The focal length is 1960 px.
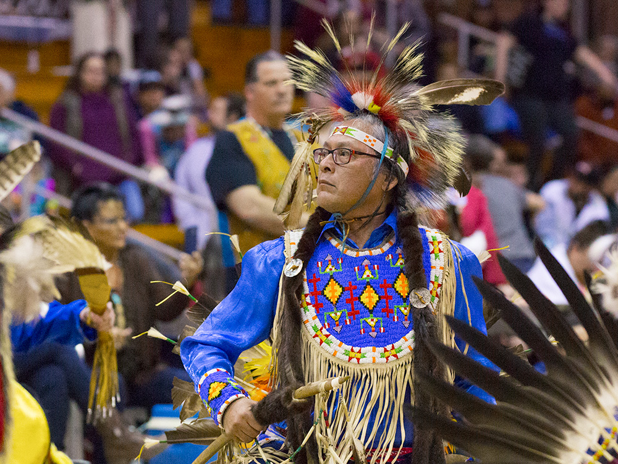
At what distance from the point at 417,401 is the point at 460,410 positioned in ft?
2.34

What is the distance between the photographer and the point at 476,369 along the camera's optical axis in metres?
4.15

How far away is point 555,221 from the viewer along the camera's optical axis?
1579 cm

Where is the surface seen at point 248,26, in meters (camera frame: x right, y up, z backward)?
(-0.70, 2.39, -22.81)

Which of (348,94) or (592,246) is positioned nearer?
(348,94)

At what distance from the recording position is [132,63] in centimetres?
1937

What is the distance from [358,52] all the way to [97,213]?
6.78m

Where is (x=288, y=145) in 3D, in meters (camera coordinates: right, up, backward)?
(-0.09, 0.39, -8.81)

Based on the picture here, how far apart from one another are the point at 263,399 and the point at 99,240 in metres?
5.22

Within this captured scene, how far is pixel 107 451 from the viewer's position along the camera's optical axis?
8.74 meters

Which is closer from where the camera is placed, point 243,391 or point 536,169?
point 243,391

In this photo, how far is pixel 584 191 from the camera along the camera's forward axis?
16.4 meters

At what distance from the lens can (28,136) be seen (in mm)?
13989

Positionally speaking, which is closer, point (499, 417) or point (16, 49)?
point (499, 417)

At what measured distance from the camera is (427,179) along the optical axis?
5.28 metres

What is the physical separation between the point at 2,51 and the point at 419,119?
15.1 meters

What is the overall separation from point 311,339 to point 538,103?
12919 millimetres

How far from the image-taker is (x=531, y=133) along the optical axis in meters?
17.7

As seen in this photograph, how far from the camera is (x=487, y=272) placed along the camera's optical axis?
11.0 m

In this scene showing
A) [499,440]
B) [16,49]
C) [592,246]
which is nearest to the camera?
[499,440]

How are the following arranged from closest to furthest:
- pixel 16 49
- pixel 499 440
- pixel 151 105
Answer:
1. pixel 499 440
2. pixel 151 105
3. pixel 16 49

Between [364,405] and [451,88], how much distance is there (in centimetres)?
94

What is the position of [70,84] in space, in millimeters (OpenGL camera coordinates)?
(-1799, 1113, -14810)
